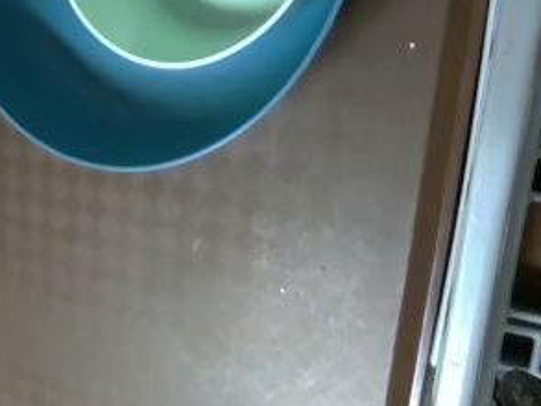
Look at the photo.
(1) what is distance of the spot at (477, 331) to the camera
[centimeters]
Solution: About 16.1 cm
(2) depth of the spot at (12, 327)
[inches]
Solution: About 14.2 in
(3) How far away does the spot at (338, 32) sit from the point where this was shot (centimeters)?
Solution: About 25.7 cm
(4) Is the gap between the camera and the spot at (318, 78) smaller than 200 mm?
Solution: No
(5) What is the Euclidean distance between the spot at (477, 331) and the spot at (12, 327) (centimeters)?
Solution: About 29.6 cm
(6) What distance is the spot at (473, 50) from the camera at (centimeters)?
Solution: About 23.9 cm
